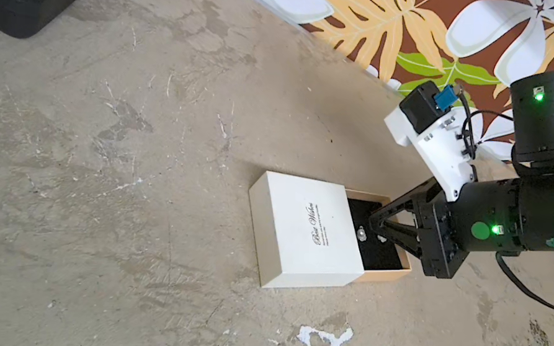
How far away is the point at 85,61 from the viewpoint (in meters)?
0.40

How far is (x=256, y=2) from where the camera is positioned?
56.5 centimetres

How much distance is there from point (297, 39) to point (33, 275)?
401mm

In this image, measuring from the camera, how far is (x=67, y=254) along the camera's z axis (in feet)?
1.02

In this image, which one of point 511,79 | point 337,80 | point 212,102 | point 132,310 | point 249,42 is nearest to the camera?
point 132,310

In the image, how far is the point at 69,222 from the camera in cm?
32.2

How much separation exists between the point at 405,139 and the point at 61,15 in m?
0.30

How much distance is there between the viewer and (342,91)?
0.58 meters

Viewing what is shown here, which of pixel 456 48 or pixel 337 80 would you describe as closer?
pixel 337 80

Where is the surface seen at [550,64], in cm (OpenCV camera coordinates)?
(45.4, -17.3, 62.9)

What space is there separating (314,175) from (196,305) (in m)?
0.19

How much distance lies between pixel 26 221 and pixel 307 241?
0.20 m

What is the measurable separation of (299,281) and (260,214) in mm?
66

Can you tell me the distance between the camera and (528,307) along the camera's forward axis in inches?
22.23

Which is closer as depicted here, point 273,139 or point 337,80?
point 273,139

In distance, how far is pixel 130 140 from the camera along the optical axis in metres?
0.38

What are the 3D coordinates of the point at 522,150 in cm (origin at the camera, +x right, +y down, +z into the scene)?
(18.7, -1.7, 28.8)

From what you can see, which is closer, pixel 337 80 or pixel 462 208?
pixel 462 208

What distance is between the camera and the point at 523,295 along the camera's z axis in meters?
0.57

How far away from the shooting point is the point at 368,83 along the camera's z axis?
24.48 inches

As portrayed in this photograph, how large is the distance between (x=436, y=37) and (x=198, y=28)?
354 millimetres

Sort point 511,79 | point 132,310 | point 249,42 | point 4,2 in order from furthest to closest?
point 511,79
point 249,42
point 4,2
point 132,310

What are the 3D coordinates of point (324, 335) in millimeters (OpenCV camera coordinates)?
(45, 139, 371)
